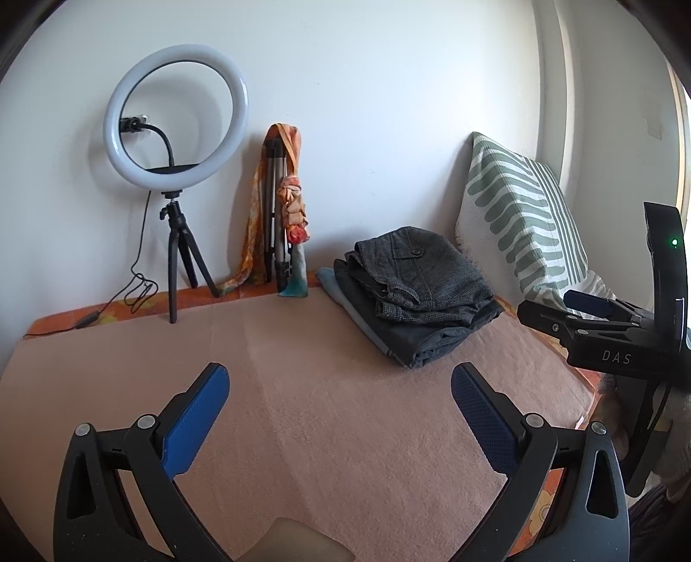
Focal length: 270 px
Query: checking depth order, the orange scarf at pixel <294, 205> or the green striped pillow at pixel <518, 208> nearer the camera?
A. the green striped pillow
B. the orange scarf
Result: B
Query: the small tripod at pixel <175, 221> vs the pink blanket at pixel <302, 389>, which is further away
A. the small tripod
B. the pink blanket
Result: A
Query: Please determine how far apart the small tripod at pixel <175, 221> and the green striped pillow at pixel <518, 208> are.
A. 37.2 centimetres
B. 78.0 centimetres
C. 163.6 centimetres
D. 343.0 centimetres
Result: B
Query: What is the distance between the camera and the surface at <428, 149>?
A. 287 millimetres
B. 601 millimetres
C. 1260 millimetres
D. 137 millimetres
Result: B
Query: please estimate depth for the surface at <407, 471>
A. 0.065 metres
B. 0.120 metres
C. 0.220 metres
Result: C
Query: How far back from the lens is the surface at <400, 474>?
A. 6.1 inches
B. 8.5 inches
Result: B
